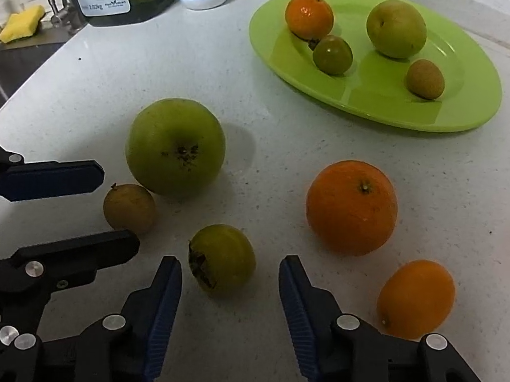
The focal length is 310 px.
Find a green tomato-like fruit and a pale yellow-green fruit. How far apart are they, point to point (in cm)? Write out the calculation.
Green tomato-like fruit: pixel (176, 140), depth ≈ 13.5 cm
Pale yellow-green fruit: pixel (396, 27), depth ≈ 18.5 cm
Gap in the image plane ≈ 17.6 cm
Depth gap = 18.5 − 13.5 = 5.0 cm
Total distance = √(gap in the image plane² + depth gap²) = √(17.6² + 5.0²) = 18.3 cm
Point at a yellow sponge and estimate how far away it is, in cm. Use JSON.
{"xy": [20, 24], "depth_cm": 38.7}
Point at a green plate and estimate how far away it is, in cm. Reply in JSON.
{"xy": [371, 90], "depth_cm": 19.3}
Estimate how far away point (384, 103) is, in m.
0.171
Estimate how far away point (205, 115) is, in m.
0.142
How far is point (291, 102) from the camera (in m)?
0.199
